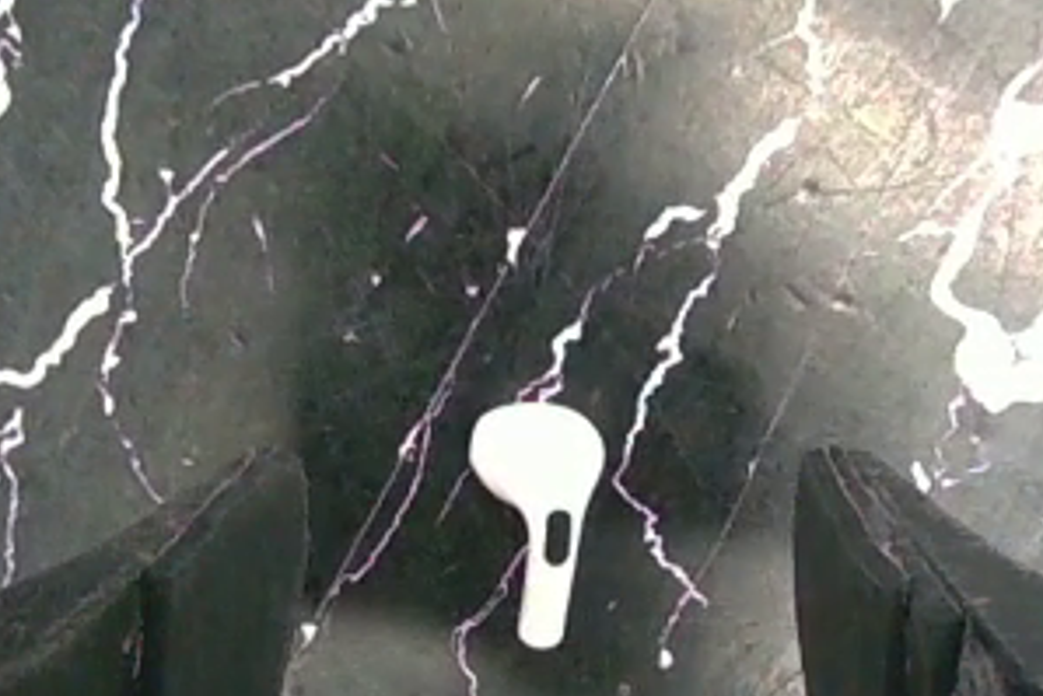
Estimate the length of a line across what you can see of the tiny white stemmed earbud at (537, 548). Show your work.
Real span ≈ 3.3 cm
Edges: (537, 403), (537, 648)
Span in the image = 648 − 403 = 245 px
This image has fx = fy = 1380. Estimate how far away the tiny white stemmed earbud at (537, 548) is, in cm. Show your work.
Distance = focal length × real span ÷ span in the image = 1380 × 3.3 ÷ 245 = 18.6 cm
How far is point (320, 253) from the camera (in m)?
0.175
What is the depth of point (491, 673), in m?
0.185
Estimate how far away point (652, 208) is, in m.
0.174
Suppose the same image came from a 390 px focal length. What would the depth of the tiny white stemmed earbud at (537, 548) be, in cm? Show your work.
Distance = focal length × real span ÷ span in the image = 390 × 3.3 ÷ 245 = 5.3 cm
